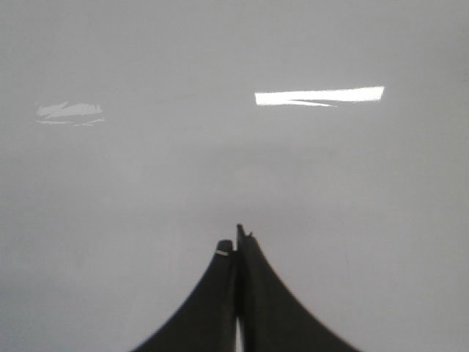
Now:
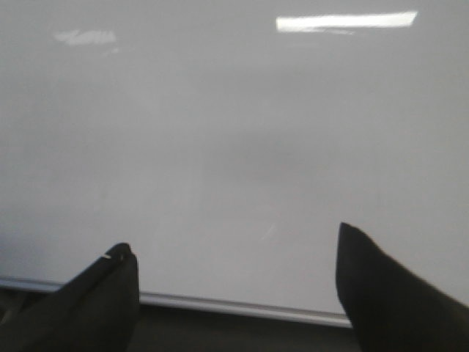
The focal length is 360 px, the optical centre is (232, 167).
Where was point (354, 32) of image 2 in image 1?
[328, 106]
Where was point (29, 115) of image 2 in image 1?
[8, 185]
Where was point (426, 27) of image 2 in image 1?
[394, 101]
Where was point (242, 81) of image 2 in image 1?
[224, 150]
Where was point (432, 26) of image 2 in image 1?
[399, 101]
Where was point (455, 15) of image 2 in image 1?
[419, 91]
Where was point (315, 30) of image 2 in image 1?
[292, 104]
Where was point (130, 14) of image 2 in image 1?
[118, 89]
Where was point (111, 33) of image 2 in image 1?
[97, 106]
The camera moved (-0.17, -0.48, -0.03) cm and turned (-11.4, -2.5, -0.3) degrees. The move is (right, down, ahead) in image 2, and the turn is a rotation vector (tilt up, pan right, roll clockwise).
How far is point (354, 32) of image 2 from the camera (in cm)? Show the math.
Match in image 1: (328, 106)
Lens distortion: small
Without the rotation = (328, 106) rotated by (11.4, 2.5, 0.3) degrees = (352, 28)
Parallax in y = 28 − 32 = -4 px, too small to triangulate
Depth ≈ 33.0 cm
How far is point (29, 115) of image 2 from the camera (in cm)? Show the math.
Match in image 1: (8, 185)
Lens distortion: small
Without the rotation = (8, 185) rotated by (11.4, 2.5, 0.3) degrees = (27, 112)
Parallax in y = 112 − 115 = -3 px, too small to triangulate
Depth ≈ 42.5 cm
